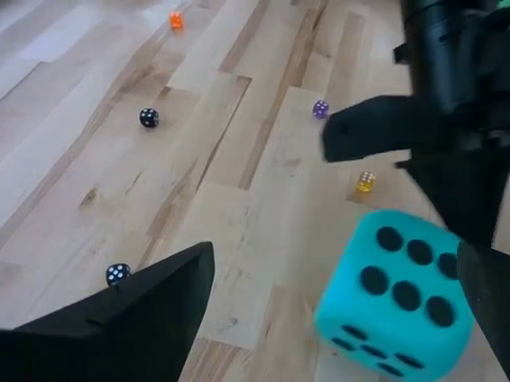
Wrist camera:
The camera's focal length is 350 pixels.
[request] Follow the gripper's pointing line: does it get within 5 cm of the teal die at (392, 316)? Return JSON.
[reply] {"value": false}
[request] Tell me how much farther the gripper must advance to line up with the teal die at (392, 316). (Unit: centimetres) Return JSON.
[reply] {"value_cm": 5.4}
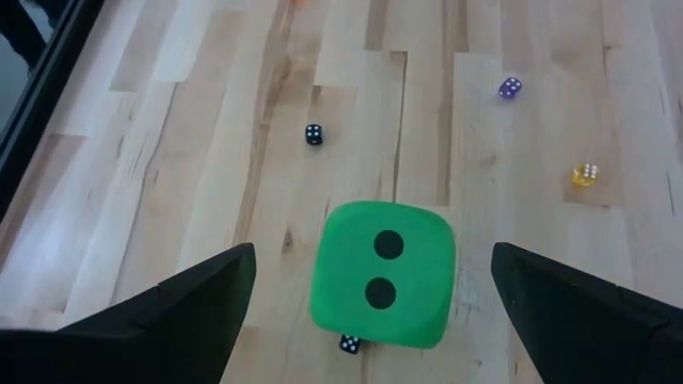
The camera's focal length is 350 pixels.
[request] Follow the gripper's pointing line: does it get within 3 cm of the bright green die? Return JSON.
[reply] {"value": false}
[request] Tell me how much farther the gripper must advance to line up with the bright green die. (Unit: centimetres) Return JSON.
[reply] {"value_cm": 7.1}
